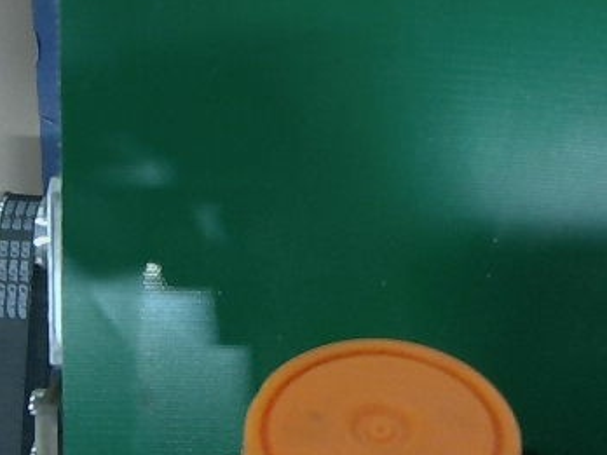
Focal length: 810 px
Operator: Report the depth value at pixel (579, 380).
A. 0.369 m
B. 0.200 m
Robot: B. 0.200 m
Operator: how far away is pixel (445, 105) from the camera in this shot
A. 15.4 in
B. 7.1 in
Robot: B. 7.1 in
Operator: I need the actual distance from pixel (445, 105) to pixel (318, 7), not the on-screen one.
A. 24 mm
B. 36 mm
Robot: B. 36 mm
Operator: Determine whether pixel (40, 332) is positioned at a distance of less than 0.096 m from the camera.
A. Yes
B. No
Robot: B. No
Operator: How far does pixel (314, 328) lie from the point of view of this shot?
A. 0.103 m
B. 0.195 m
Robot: B. 0.195 m
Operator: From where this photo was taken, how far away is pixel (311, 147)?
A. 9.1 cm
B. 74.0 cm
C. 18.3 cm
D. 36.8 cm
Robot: C. 18.3 cm
